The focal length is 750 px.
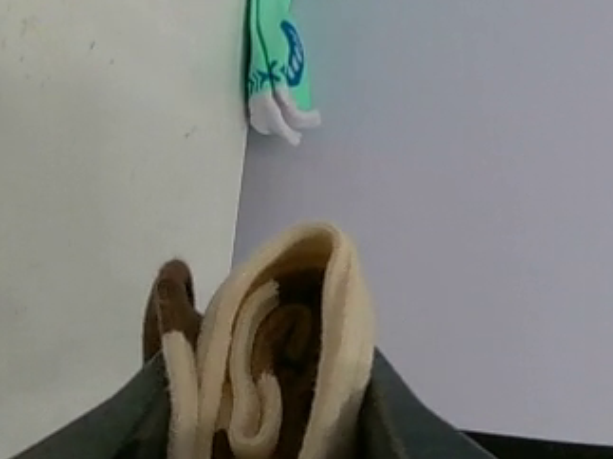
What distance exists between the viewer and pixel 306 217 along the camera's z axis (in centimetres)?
60.3

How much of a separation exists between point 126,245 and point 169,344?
25.4 cm

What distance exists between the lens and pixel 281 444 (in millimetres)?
114

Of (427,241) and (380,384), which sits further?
(427,241)

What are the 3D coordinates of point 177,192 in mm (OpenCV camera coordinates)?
(-75, -21, 436)

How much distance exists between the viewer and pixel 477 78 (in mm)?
586

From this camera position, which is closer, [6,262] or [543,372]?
[6,262]

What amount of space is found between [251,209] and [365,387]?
50.2 centimetres

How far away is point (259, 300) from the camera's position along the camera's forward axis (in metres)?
0.13

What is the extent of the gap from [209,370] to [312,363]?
0.02m

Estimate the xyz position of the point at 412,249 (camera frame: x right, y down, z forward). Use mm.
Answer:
(84, 16, 586)

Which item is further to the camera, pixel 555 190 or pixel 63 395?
pixel 555 190

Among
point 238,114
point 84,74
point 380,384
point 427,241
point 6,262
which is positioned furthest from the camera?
point 427,241

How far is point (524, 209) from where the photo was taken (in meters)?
0.57

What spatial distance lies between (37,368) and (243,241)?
32.2 cm

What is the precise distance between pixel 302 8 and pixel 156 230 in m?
0.28

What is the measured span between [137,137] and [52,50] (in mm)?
89

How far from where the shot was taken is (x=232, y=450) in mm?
111

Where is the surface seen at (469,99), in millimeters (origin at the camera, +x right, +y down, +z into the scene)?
(128, -101, 586)

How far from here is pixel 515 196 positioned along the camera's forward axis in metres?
0.57

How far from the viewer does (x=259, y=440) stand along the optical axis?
110mm

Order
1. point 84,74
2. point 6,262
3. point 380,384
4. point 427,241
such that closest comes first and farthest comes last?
point 380,384
point 6,262
point 84,74
point 427,241

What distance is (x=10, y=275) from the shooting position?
0.28m
